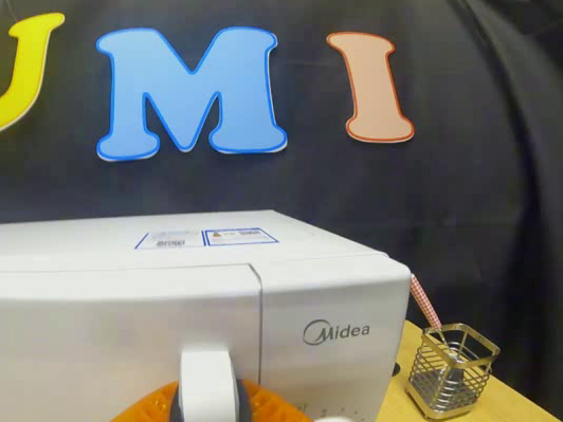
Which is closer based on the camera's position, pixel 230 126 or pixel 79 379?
pixel 79 379

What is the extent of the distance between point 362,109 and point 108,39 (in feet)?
1.546

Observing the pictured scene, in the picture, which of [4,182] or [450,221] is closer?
[4,182]

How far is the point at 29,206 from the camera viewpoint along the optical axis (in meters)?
0.459

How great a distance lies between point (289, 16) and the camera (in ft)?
1.870

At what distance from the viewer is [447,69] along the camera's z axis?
0.628 meters

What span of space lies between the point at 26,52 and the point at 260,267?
26.06 inches

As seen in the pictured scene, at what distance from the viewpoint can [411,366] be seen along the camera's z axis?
0.439 meters

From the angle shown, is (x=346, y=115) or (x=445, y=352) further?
(x=346, y=115)

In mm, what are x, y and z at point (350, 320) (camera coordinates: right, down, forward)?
(30, 50, 134)

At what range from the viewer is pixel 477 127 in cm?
62.3

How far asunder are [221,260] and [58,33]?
64.2 centimetres

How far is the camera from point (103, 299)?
10.9 cm

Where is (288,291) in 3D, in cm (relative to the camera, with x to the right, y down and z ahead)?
(0.3, 3.4, 12.6)

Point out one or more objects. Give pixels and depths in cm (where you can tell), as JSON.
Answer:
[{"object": "booth wall", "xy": [530, 172]}, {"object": "microwave", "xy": [54, 352], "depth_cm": 10.4}]

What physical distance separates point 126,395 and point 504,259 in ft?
2.387

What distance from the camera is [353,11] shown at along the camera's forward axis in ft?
1.993

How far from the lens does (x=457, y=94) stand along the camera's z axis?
62.6 centimetres
